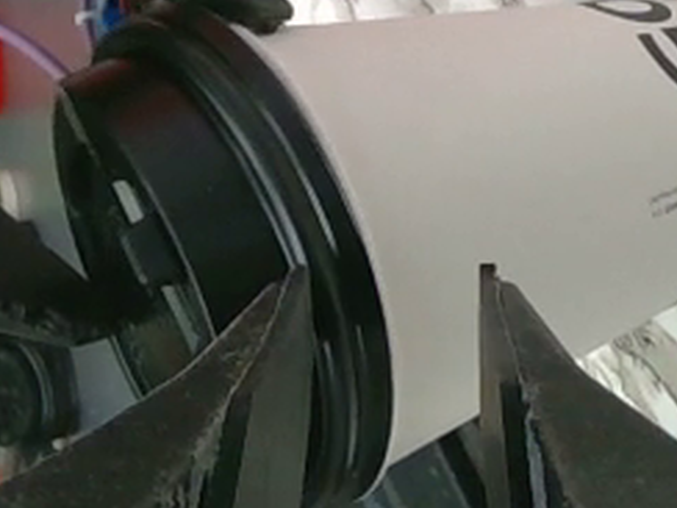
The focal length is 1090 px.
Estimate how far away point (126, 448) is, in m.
0.089
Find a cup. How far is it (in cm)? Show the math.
Pixel: (600, 151)
Opposite edges: (424, 18), (438, 437)
Size in the image = √((438 − 424)² + (437 − 18)²) = 419 px
Real size ≈ 7.3 cm
Depth = focal length × real size ÷ size in the image = 1090 × 7.3 ÷ 419 = 19.0 cm
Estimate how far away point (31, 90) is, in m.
0.832
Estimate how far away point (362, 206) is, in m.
0.160
